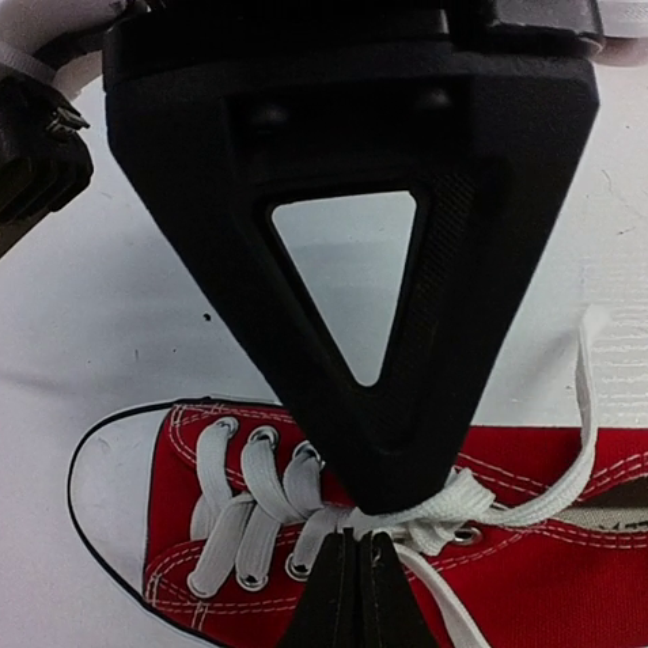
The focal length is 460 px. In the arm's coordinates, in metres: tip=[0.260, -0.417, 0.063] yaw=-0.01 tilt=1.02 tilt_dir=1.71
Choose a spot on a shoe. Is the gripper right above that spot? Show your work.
Shoe: at (632, 16)
Spot straight below the gripper: (405, 554)
Error right in the image ~ 0.166 m
Error up in the image ~ 0.255 m
Image right, in the arm's axes = (cos(yaw), sin(yaw)) = (cos(-0.01), sin(-0.01)) = (1.000, -0.010)
Image up, in the arm's axes = (-sin(yaw), cos(yaw)) = (0.010, 1.000)
Move = error right * image right + error up * image up = 0.166 * (1.000, -0.010) + 0.255 * (0.010, 1.000) = (0.169, 0.253) m
Target = tip + move = (0.260, -0.417) + (0.169, 0.253) = (0.429, -0.164) m
Distance to move = sqrt(0.169**2 + 0.253**2) = 0.304 m
Lined up (within 0.02 m)? 0.304 >= 0.02, so no
